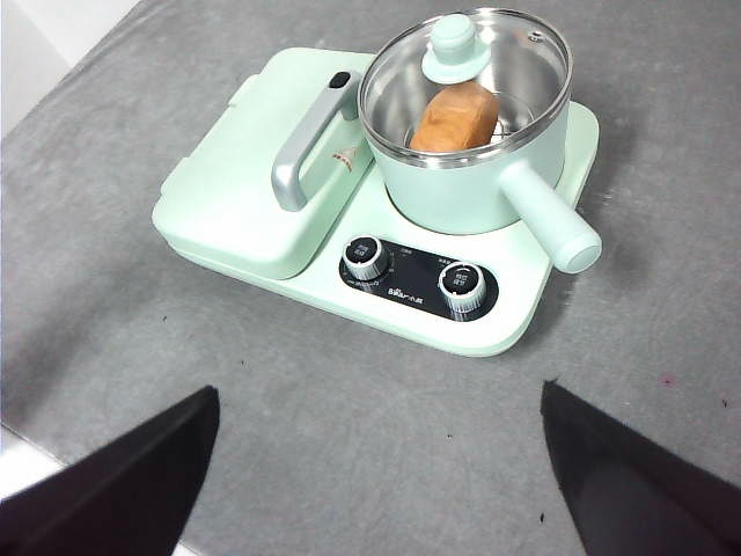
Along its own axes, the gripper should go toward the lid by six centimetres to the right and eight centimetres up.
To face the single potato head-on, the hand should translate five centimetres to the right and four centimetres up.
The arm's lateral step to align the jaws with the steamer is six centimetres to the right.
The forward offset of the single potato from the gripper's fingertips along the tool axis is twenty-nine centimetres.
